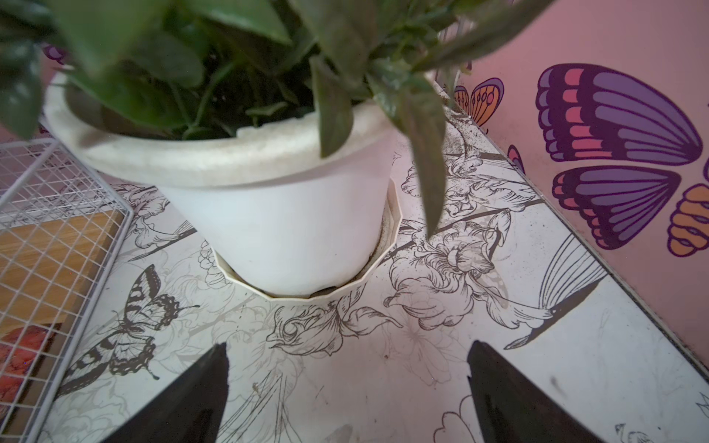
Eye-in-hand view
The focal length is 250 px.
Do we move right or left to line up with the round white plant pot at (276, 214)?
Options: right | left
left
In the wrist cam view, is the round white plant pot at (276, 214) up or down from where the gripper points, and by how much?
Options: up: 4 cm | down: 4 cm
up: 4 cm
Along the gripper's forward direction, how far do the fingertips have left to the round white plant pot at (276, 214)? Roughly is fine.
3 cm.
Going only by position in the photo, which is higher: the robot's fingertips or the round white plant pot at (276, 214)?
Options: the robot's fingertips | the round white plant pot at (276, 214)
the round white plant pot at (276, 214)
